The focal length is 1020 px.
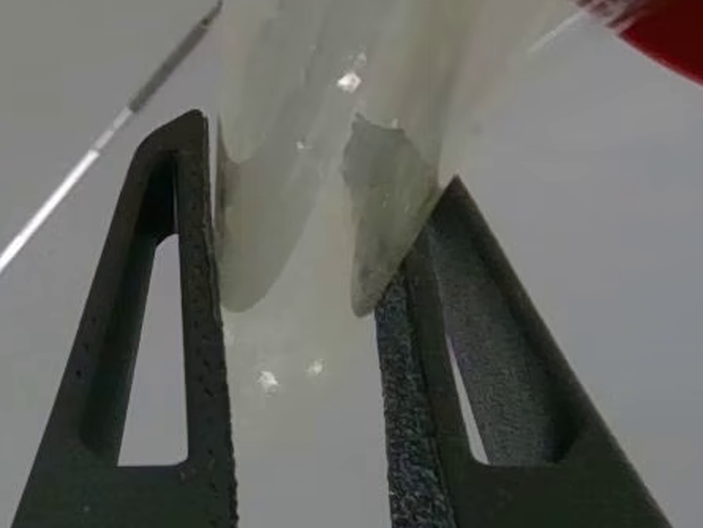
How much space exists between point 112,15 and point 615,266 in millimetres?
245

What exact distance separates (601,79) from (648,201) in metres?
0.059

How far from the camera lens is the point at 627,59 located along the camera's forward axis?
0.449 metres

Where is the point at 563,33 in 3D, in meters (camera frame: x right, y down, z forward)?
(0.088, -0.097, 0.439)

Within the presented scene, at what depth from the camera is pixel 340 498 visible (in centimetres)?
47.0

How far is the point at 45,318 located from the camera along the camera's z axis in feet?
1.398

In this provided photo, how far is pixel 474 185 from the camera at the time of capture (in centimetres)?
44.8

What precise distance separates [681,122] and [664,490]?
172 millimetres

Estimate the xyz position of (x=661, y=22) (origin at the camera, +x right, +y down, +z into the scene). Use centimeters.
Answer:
(7.7, -6.1, 26.6)

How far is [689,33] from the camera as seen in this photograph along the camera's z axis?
0.863ft

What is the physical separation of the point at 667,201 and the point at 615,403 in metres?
0.095

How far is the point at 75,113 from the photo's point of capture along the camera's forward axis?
1.327ft

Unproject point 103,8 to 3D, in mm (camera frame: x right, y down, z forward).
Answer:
(-100, -103, 396)

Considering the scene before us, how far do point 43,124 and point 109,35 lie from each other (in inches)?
1.79

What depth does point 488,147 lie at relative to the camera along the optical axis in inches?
17.52

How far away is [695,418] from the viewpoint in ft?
1.641

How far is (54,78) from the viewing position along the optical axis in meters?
0.399
